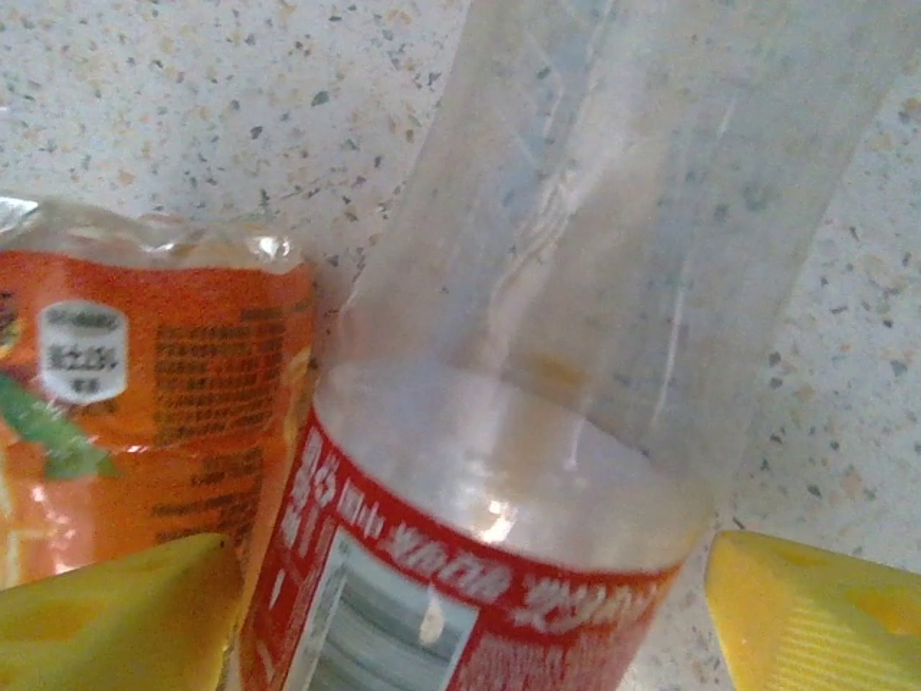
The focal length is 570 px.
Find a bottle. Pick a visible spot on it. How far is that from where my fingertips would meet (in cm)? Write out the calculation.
Where the fingertips would meet: at (471, 560), depth ≈ 9.3 cm
Bottle: at (523, 439), depth ≈ 7.0 cm
Ahead = object depth − fingertip depth = 7.0 − 9.3 = -2.3 cm
Right of the fingertips ≈ 0.6 cm
Down from the fingertips ≈ -2.4 cm
Distance = √(ahead² + right² + down²) = √((-2.3)² + 0.6² + (-2.4)²) = 3.4 cm
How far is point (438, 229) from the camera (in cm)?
12.2
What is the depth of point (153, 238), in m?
0.089
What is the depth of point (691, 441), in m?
0.111
